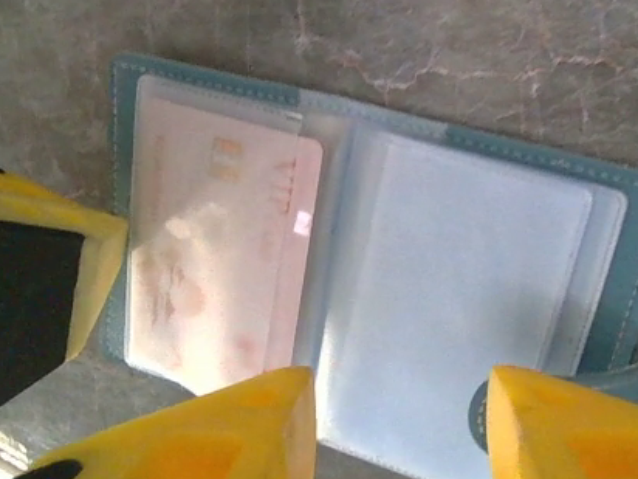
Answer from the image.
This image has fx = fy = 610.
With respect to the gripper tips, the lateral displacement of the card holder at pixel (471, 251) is 1.8cm to the right.
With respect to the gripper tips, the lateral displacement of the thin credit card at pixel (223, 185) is 5.0cm to the left.
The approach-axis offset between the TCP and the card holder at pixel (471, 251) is 6.1cm.
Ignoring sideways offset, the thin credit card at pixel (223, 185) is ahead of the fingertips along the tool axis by 8.3cm.
